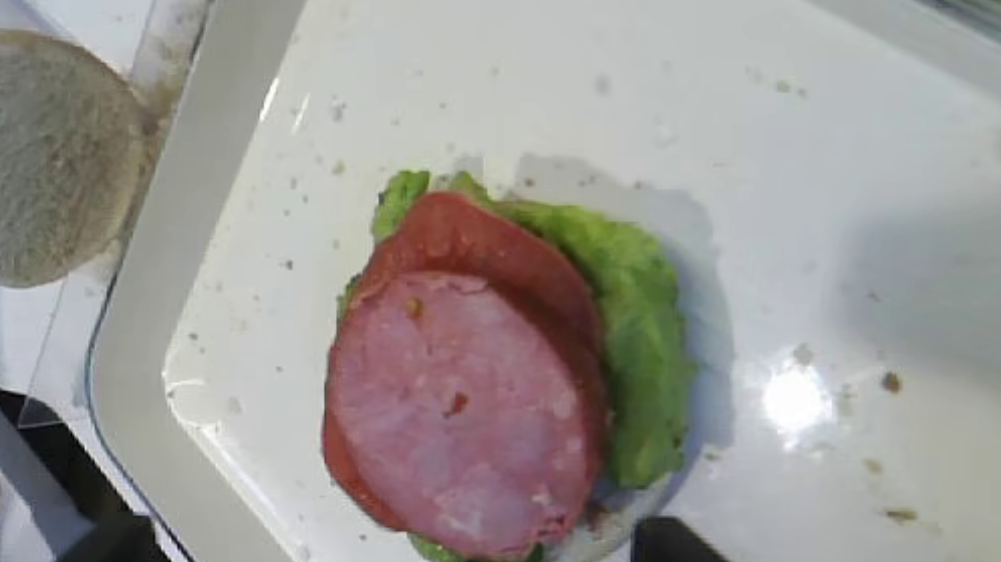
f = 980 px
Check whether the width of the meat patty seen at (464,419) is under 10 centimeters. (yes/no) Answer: Yes.
